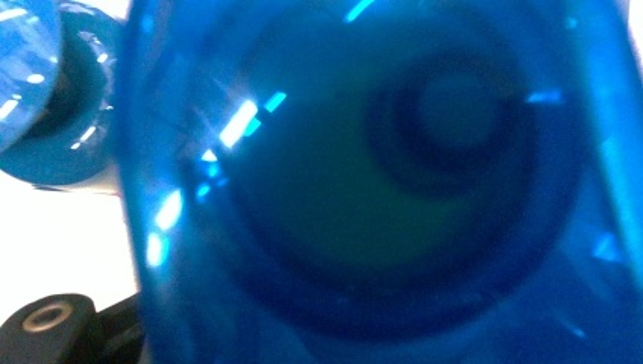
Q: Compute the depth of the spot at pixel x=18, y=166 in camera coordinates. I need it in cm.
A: Somewhere near 5.8 cm.
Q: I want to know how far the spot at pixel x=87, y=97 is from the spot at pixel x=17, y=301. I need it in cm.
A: I get 21.1 cm.
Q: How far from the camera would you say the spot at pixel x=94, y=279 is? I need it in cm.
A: The depth is 18.9 cm.
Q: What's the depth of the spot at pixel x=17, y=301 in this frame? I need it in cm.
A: Around 19.1 cm.
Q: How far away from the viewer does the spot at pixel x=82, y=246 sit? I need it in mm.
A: It's about 191 mm away.
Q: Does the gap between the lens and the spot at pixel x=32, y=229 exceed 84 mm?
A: Yes.
